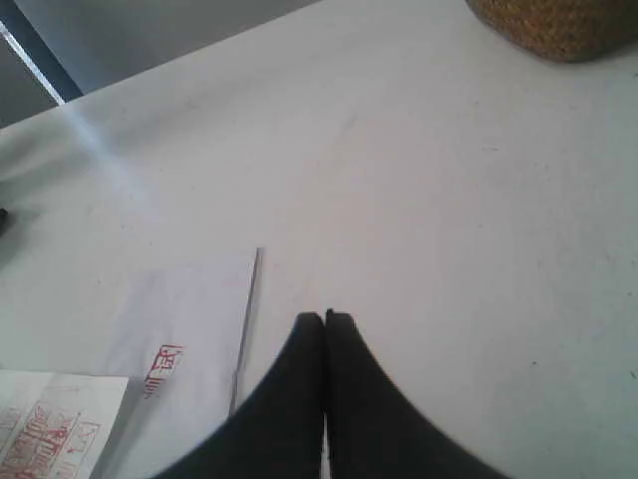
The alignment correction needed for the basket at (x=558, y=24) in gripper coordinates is 170 millimetres right and 77 millimetres up.
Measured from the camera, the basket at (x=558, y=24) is 353 millimetres away.
